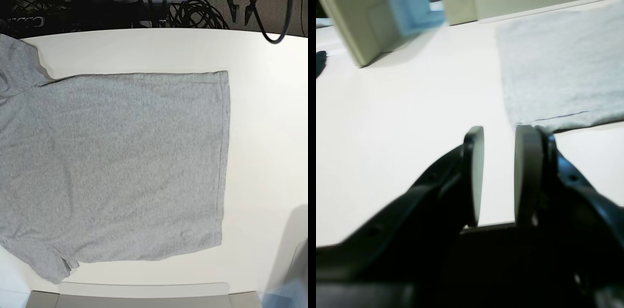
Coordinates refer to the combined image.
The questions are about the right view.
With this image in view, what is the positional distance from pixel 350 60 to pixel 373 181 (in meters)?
0.554

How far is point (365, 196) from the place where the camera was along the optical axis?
0.862ft

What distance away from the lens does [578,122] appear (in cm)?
24.4

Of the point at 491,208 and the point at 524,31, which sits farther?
the point at 524,31

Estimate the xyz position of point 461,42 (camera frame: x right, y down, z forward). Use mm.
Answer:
(-17, -270, 577)

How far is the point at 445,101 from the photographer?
376mm

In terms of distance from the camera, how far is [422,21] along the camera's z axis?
2.866ft

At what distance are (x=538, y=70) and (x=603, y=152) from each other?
20.8cm

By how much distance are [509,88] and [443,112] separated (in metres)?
0.104

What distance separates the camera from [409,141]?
1.052 ft

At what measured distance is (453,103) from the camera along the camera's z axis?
36.3 centimetres

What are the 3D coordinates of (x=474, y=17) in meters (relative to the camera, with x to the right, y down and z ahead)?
(0.018, -0.421, 0.724)

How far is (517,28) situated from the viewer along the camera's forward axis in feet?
1.800

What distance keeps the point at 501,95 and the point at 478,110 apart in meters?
0.043

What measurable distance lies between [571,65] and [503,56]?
0.146 metres

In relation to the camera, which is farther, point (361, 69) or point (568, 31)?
point (361, 69)

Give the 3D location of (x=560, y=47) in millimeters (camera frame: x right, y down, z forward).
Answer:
(165, -195, 405)

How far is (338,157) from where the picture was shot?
342 millimetres

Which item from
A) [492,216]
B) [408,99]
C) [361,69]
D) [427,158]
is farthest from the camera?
[361,69]

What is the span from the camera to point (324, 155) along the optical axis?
356mm

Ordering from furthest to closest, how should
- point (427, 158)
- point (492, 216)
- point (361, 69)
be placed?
point (361, 69) > point (427, 158) > point (492, 216)

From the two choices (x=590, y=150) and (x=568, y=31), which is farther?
(x=568, y=31)

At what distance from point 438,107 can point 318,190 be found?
0.183 meters
